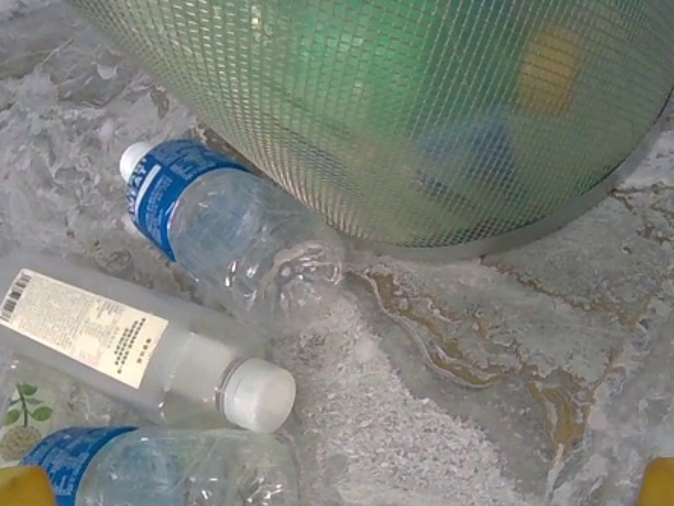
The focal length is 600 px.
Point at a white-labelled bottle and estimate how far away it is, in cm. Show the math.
Position in the image: (163, 354)
Edges: (118, 400), (158, 293)
Size in the image = sqrt((158 - 118)^2 + (400 - 293)^2) = 114 px
Physical size: about 5.3 cm
Distance = focal length * physical size / size in the image = 600 * 5.3 / 114 = 27.9 cm
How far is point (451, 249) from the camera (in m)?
0.275
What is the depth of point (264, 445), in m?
0.254
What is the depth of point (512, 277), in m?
0.268
